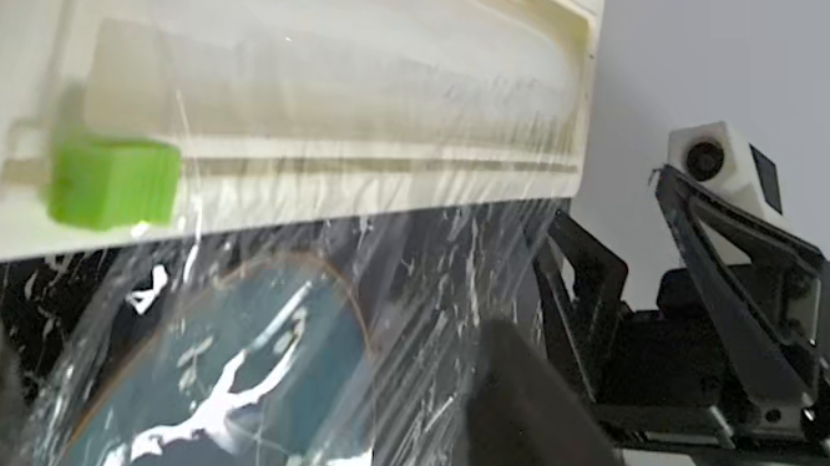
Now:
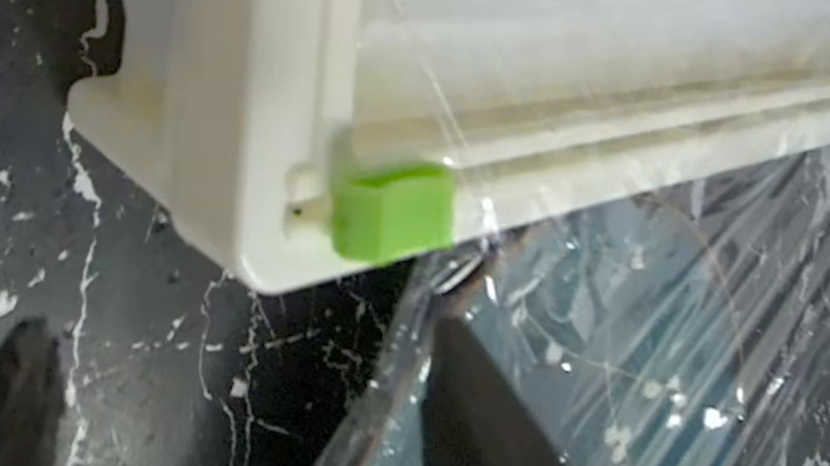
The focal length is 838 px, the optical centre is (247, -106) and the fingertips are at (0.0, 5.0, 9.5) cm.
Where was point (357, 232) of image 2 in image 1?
[79, 197]
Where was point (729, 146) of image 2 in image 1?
[396, 186]
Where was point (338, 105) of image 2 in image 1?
[75, 62]
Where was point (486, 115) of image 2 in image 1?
[208, 109]
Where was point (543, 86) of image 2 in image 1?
[257, 94]
